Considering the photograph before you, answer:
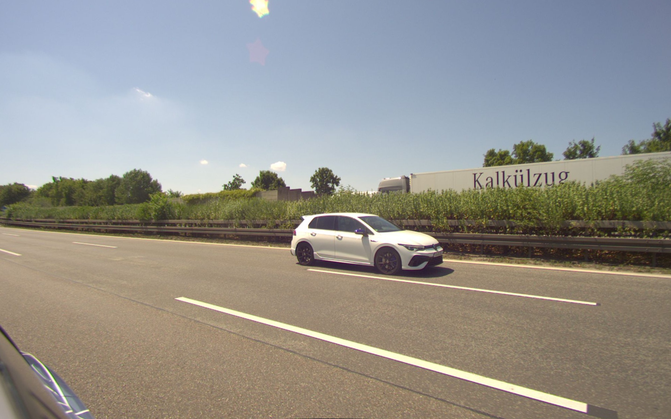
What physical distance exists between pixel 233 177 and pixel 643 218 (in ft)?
197

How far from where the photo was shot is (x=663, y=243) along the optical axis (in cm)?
810

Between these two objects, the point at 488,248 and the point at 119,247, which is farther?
the point at 119,247

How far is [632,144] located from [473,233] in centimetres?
2322

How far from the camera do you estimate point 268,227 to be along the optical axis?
11120 mm

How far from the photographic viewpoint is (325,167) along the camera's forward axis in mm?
48408

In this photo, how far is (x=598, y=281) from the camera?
6724 mm

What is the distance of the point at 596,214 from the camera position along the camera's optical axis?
909 cm

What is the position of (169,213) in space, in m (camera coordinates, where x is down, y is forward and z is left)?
(0.35, 22.68, 10.44)

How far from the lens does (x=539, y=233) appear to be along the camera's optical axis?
394 inches

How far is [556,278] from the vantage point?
7.19 m

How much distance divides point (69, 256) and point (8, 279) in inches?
195

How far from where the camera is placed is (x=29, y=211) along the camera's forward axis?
143 feet

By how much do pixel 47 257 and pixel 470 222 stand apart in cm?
1494

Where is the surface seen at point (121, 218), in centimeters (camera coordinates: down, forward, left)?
(77, 2642, 1580)

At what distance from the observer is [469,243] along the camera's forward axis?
11851 millimetres

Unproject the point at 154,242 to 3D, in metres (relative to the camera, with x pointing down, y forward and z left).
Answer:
(1.84, 19.49, 9.83)

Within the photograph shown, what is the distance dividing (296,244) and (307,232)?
1.52ft

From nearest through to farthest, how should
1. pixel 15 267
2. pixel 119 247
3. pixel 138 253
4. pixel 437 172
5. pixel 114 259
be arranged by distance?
pixel 15 267
pixel 114 259
pixel 138 253
pixel 119 247
pixel 437 172

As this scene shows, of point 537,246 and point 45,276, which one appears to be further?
point 537,246

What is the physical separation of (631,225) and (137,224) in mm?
27415

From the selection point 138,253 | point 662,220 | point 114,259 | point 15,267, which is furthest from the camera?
point 138,253

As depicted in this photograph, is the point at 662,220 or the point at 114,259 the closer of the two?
the point at 662,220
